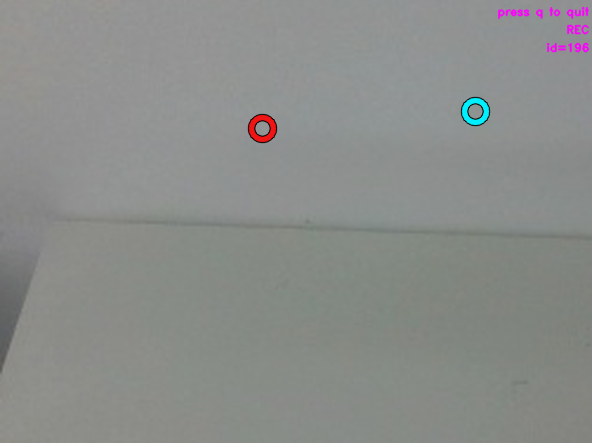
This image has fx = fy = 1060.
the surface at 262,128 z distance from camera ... 64.4 cm
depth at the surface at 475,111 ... 62.0 cm
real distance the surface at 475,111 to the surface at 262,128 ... 12.7 cm
